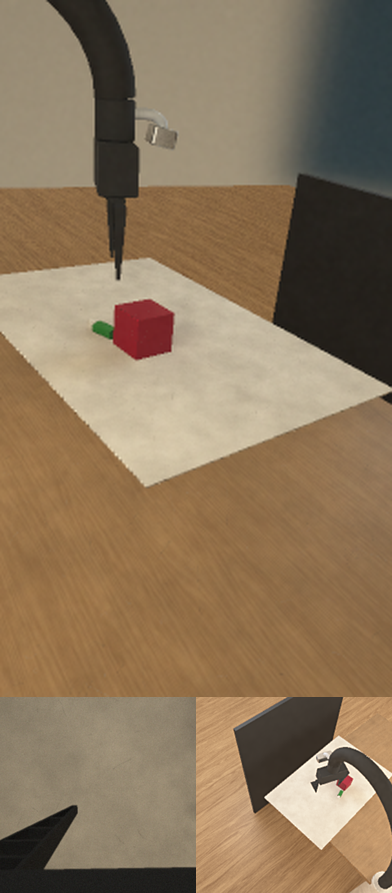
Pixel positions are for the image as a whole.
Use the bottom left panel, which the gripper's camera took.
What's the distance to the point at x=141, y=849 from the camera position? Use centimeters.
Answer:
About 25 cm.
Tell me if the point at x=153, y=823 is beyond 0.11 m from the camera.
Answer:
Yep.
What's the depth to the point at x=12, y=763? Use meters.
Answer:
About 0.25 m.
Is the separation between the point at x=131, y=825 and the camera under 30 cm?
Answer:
Yep.
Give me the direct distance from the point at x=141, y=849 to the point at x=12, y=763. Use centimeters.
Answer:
About 14 cm.
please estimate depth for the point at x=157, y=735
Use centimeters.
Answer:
About 22 cm.
